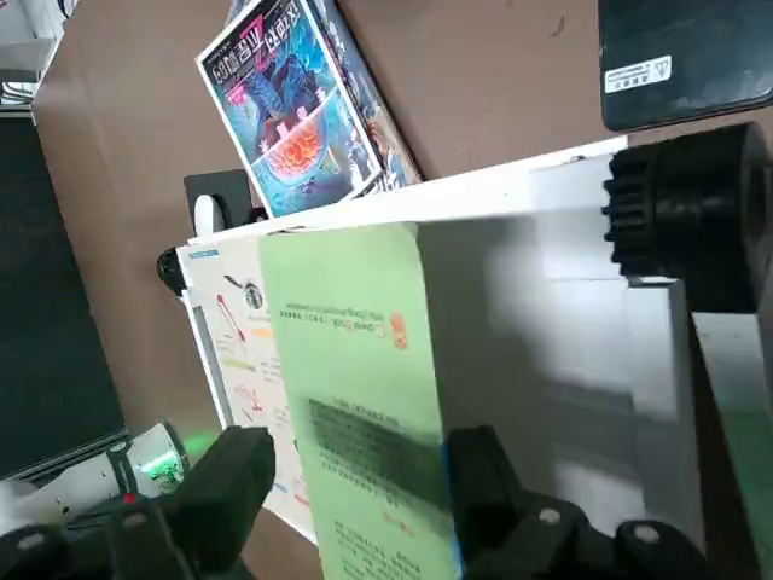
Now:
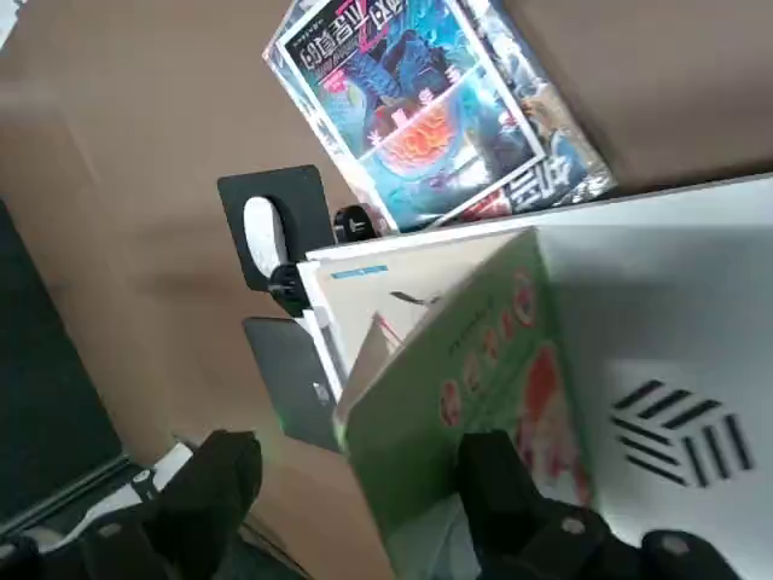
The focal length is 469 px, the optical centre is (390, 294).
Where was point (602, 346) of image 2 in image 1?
hidden
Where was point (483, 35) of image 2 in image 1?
[341, 62]
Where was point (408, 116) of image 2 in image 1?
[289, 129]
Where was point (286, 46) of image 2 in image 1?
[203, 63]
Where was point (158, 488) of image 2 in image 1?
[131, 461]
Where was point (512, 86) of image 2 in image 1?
[361, 108]
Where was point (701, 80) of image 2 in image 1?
[484, 111]
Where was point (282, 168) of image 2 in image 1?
[224, 170]
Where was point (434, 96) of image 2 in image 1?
[307, 112]
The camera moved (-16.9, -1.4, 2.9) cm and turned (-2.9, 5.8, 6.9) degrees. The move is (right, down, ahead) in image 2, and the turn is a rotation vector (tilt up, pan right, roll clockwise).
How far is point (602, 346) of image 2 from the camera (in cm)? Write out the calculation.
Match in image 1: hidden, so can't triangulate
Depth ≈ 25.2 cm
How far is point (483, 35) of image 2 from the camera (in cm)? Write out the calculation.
Match in image 1: (341, 62)
Lens distortion: small
With the camera's turn undone = (341, 62) rotated by (2.9, -5.8, -6.9) degrees = (260, 38)
Shift in x = 260 − 483 = -223 px
Pixels from centre = 260 − 390 = -130 px
Depth = (focal length × move right − pixels from centre × move ahead) / shift = (469 × (-16.9) − (-130) × 2.9) / (-223) = (-7926.1 − (-377)) / (-223) = -7549.1 / (-223) = 33.9 cm
